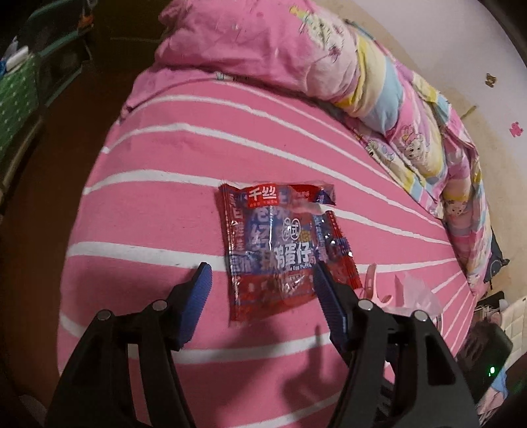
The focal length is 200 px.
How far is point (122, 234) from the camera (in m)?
0.116
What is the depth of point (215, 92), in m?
0.226
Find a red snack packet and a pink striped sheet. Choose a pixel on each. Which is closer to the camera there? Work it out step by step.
Red snack packet: at (277, 235), depth: about 14.7 cm
Pink striped sheet: at (273, 375), depth: about 11.2 cm
Compare the depths: 11.2 < 14.7
Closer: pink striped sheet
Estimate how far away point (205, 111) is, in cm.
20.0
